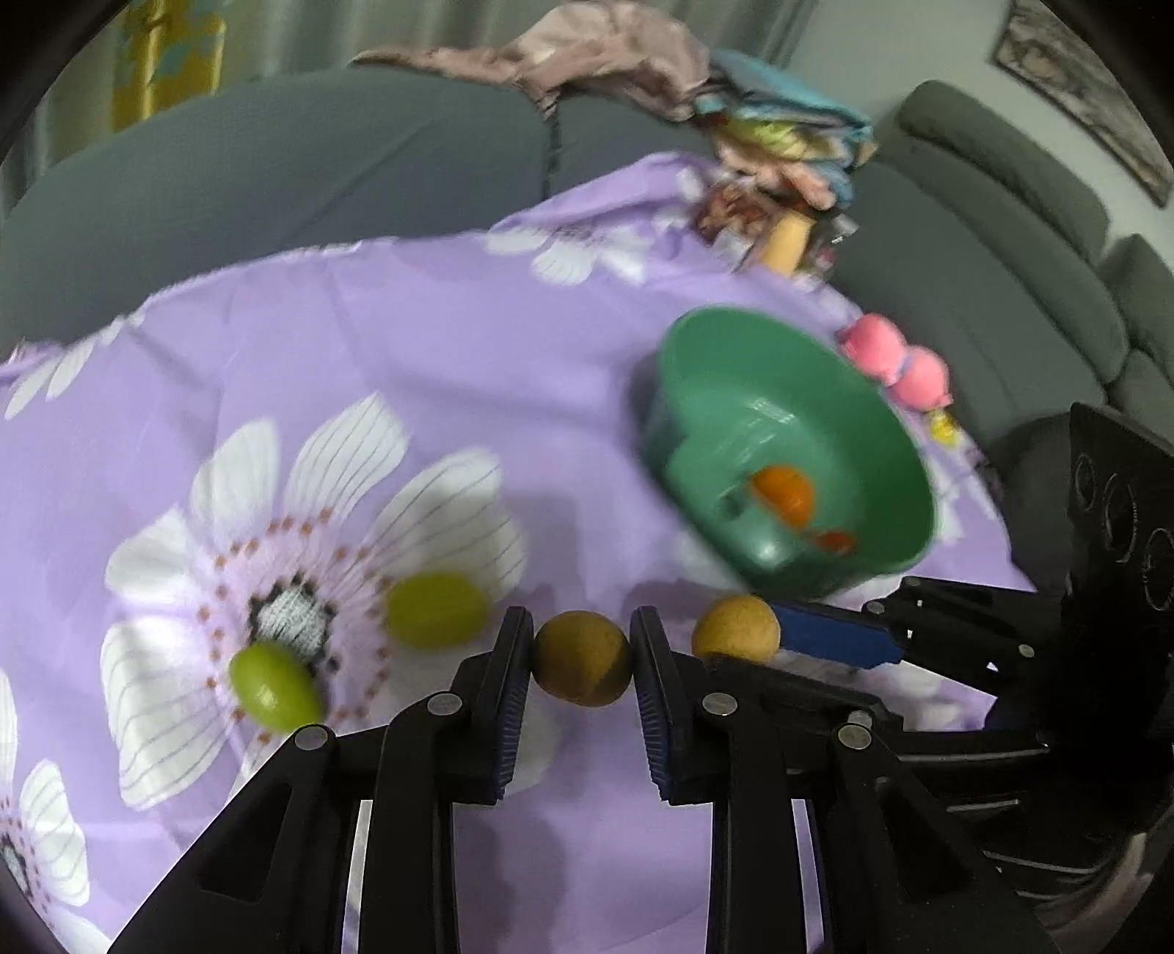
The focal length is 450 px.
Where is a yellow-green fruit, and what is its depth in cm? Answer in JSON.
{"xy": [580, 660], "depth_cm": 10.6}
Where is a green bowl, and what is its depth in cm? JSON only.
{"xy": [752, 395], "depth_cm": 32.8}
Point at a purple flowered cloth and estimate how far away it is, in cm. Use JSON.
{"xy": [299, 432], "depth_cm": 20.9}
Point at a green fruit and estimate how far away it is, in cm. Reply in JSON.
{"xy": [275, 687], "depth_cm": 13.3}
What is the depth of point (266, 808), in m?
0.048
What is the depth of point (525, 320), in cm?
33.8
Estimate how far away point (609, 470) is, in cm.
23.5
